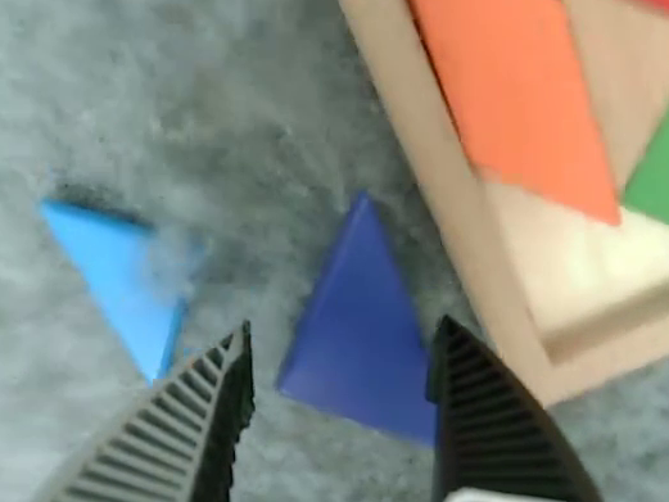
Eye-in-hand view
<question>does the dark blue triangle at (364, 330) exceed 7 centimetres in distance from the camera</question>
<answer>Yes.</answer>
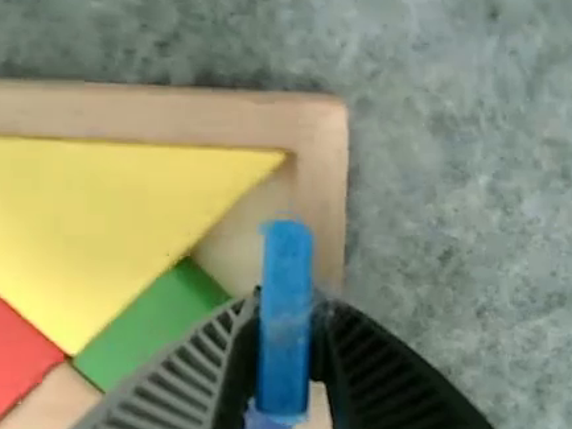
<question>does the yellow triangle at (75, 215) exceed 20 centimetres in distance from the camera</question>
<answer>No.</answer>
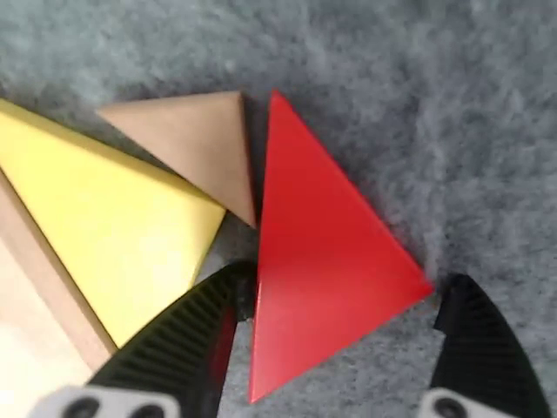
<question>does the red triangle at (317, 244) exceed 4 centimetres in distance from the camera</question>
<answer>Yes.</answer>
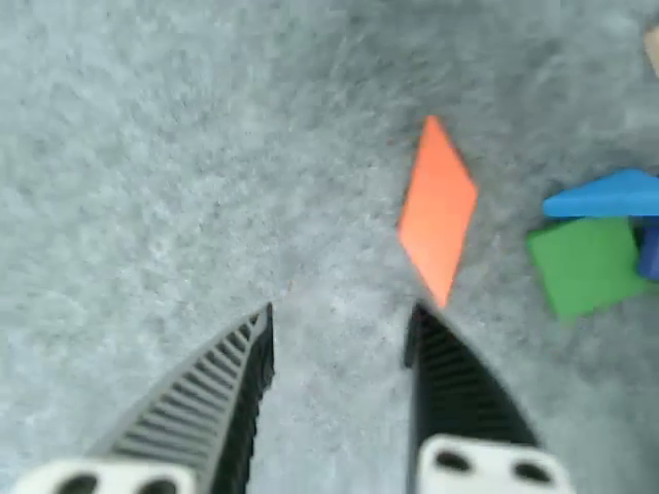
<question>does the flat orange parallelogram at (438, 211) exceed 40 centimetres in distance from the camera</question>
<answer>No.</answer>
